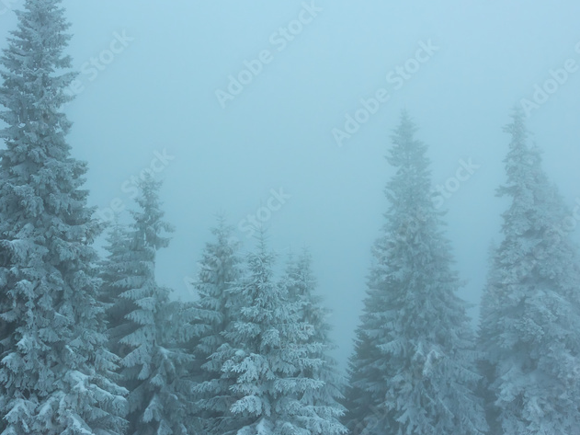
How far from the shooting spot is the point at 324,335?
28.3 metres

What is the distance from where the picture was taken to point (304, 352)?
16849 mm

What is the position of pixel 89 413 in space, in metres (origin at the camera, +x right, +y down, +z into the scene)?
(-6.88, 6.77, 18.15)

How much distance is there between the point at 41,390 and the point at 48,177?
7301mm

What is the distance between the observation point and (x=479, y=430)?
25.3m

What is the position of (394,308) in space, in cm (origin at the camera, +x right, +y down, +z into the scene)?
(548, 476, 2669)

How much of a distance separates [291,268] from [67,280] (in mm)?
11220

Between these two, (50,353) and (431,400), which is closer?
(50,353)

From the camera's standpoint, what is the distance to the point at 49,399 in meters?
17.2

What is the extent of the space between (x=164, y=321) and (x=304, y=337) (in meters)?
9.44

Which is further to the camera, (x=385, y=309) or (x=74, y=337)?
(x=385, y=309)

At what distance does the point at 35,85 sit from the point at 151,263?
851 centimetres

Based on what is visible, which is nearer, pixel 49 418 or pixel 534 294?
pixel 49 418

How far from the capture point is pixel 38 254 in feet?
60.0

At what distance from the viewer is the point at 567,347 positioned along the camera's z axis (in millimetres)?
24300

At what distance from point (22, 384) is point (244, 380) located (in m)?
7.45

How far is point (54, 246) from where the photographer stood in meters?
18.7

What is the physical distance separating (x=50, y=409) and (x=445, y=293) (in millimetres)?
17877

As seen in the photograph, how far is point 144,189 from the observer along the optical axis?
24275 millimetres

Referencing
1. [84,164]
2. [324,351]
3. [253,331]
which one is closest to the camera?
[253,331]

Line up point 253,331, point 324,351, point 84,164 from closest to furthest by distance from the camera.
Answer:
1. point 253,331
2. point 84,164
3. point 324,351

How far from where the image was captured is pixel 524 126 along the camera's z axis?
85.7 ft

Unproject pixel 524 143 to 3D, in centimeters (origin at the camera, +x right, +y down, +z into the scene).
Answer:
(1197, -374, 2606)
